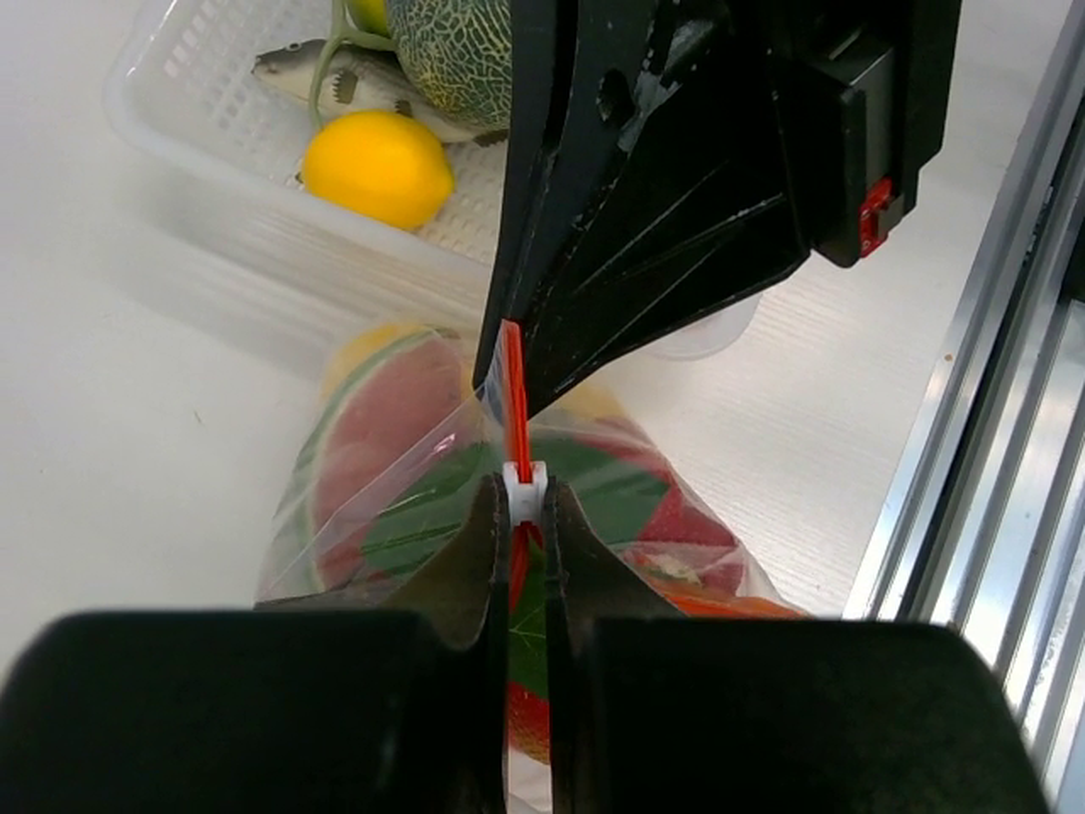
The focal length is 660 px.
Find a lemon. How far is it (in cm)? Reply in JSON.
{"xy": [375, 161], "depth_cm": 36.3}
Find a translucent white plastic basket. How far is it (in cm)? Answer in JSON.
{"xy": [187, 100], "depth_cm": 37.2}
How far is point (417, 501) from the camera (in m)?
0.16
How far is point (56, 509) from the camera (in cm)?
38.8
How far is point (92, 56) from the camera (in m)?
0.46
